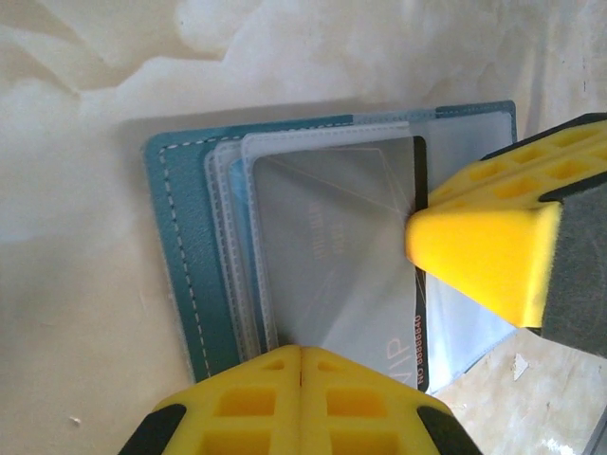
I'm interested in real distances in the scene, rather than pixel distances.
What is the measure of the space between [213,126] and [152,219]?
0.089ft

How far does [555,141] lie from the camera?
0.112m

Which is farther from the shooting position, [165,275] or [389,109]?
[389,109]

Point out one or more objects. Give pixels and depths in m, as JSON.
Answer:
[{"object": "card holder", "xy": [185, 246], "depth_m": 0.082}]

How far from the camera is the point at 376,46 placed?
0.123 m

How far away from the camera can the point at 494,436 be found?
170 mm

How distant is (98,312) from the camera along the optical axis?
7.7cm

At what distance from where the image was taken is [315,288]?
97 mm

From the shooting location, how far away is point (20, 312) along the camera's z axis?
0.227 ft

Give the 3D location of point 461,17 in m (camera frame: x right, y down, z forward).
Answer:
(0.067, -0.087, 0.151)

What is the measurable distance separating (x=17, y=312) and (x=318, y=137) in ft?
0.239

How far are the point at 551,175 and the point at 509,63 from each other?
0.356ft

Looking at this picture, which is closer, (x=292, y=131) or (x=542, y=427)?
(x=292, y=131)

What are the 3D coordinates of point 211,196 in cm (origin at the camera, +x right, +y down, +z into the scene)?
(-1.9, -0.7, 8.2)

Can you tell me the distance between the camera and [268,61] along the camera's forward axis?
99mm

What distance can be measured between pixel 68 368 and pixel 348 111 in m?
0.099

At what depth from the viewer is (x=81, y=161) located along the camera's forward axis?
0.245ft

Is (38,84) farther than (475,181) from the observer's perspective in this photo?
No
